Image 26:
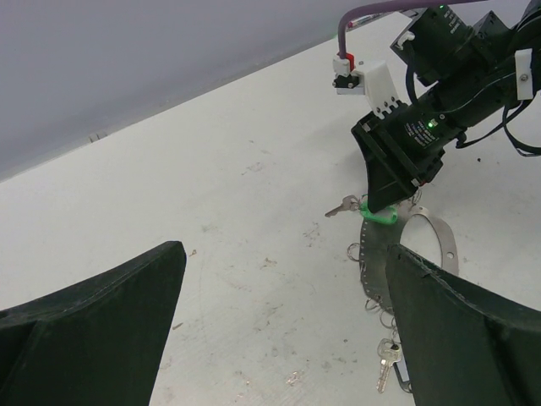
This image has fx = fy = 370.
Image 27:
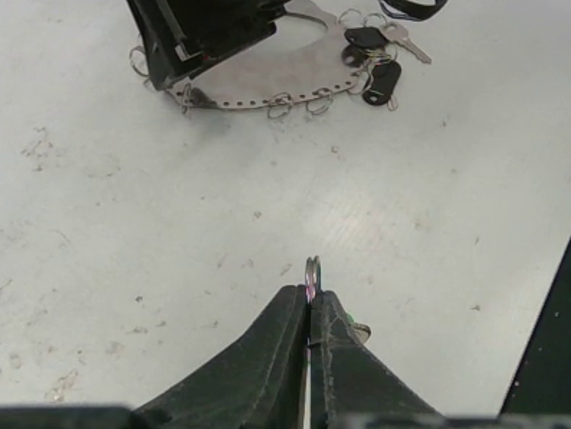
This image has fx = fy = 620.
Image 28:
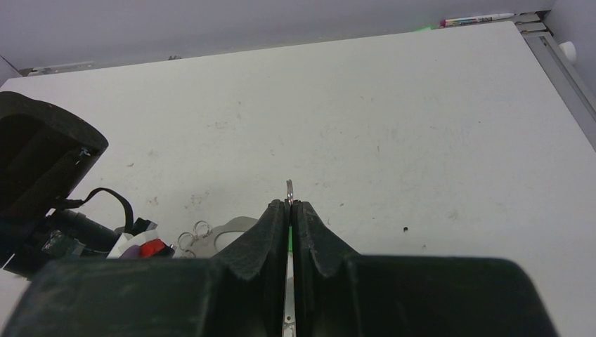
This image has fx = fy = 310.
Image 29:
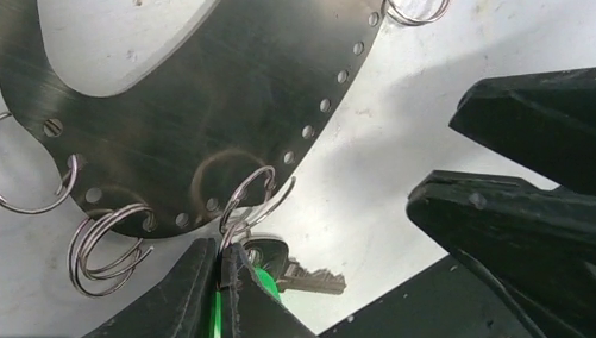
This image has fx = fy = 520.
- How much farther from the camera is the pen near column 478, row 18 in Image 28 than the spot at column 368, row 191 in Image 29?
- 394 millimeters.
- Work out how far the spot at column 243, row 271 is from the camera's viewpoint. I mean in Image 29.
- 113 millimeters.
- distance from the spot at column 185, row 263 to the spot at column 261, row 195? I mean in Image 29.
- 39 millimeters.
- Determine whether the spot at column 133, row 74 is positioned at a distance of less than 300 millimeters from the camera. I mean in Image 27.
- No.
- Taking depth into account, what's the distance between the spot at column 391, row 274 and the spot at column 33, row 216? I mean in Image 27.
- 236 millimeters.
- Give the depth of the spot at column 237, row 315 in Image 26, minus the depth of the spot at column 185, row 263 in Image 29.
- 293 millimeters.
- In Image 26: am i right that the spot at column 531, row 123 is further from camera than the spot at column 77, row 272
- Yes.
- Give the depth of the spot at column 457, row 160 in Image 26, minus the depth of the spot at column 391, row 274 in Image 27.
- 123 millimeters.
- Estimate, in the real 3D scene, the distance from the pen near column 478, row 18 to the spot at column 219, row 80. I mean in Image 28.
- 512 millimeters.
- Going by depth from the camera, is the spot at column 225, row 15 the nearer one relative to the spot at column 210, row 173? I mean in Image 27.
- Yes.
